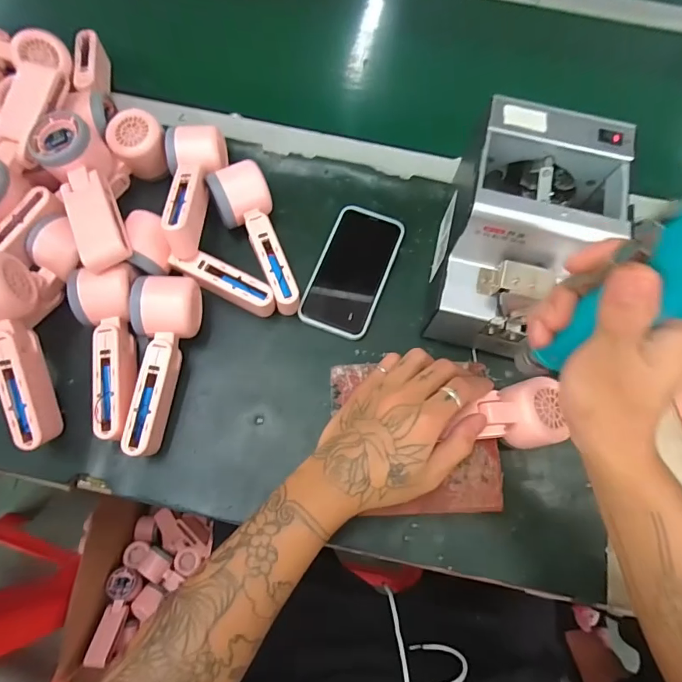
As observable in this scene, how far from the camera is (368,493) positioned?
33.2 cm

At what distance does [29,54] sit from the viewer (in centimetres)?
47.4

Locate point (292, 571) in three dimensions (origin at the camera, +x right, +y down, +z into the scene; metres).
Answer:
(-0.035, 0.168, 0.322)

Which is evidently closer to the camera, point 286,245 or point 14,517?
point 286,245

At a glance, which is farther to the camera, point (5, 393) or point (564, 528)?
point (564, 528)

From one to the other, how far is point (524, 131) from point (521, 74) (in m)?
0.59

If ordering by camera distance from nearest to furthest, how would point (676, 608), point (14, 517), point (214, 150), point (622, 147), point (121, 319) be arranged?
point (676, 608)
point (622, 147)
point (121, 319)
point (214, 150)
point (14, 517)

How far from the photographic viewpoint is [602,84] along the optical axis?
772 millimetres

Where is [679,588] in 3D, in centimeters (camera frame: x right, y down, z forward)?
(21.0, 15.3, 27.4)

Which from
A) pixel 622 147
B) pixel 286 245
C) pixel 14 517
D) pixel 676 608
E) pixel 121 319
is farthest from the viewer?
pixel 14 517

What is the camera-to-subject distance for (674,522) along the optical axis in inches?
10.62

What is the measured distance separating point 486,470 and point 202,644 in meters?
0.25

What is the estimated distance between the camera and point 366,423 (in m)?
0.34

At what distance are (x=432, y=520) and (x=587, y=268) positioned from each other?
266mm

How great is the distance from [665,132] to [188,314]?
84.5 centimetres

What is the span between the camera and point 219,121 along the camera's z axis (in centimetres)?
54.1

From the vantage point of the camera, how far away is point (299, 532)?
32.5 centimetres

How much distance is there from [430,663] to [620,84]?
92.3 cm

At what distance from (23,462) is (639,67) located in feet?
3.72

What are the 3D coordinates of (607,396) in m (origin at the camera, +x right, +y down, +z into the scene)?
(0.147, 0.031, 0.244)

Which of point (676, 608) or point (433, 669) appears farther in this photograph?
point (433, 669)

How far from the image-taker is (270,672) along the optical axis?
498mm

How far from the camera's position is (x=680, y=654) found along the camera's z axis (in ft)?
0.94
